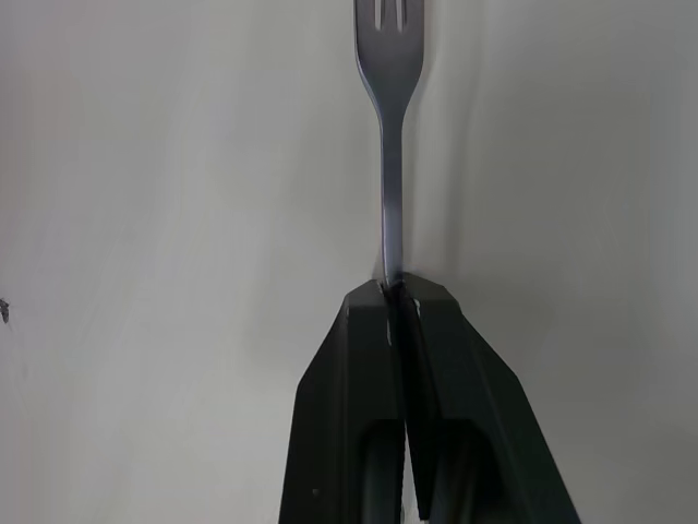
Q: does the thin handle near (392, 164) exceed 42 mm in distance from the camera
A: Yes.
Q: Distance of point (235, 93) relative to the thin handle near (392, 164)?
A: About 44 mm.
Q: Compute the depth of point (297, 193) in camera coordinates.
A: About 106 mm.
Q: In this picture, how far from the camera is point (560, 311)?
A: About 95 mm.
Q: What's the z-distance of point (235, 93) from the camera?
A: About 106 mm.
